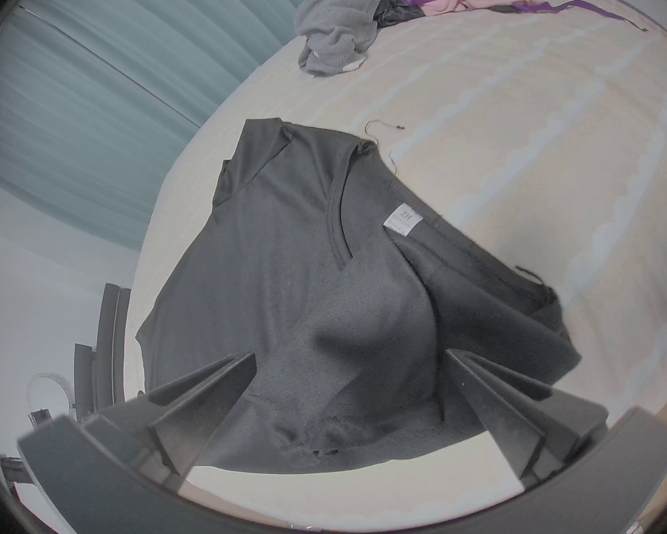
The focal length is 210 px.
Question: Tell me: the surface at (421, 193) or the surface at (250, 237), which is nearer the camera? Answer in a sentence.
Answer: The surface at (421, 193) is closer.

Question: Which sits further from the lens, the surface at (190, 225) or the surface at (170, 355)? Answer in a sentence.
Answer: I'd go with the surface at (190, 225).

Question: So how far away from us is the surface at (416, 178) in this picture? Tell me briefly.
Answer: 13.9 centimeters, roughly.

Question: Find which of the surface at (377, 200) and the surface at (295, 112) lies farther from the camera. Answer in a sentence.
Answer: My answer is the surface at (295, 112).

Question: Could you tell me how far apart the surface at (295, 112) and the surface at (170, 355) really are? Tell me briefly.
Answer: Looks like 43.9 centimeters.

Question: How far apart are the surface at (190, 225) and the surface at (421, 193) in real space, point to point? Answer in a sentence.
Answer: They're about 42.5 centimeters apart.

